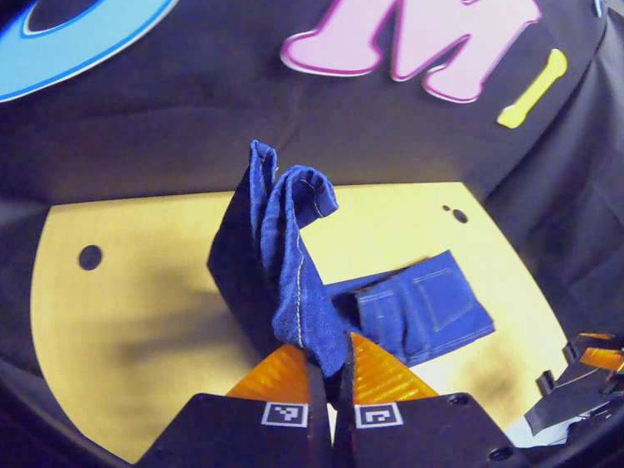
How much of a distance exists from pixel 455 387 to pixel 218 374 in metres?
0.410

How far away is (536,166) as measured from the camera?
0.616 m

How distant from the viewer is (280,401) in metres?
0.075

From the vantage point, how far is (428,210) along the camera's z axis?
0.624 meters

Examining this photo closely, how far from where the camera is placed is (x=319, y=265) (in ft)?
1.497

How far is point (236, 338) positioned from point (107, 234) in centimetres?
32.0

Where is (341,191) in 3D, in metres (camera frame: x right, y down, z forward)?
(0.065, -0.107, 0.576)

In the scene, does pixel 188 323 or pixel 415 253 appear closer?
pixel 188 323

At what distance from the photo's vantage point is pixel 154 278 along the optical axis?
0.374 m

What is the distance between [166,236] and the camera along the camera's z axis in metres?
0.421

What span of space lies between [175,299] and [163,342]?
0.082m

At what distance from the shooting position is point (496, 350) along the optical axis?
16.63 inches

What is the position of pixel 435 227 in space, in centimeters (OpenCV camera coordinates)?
(29.8, -1.3, 59.5)

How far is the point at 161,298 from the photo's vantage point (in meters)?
0.360

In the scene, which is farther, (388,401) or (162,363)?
(162,363)

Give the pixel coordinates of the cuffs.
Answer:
[292, 197]

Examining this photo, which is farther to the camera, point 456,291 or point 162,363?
point 456,291

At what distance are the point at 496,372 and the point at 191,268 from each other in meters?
0.645
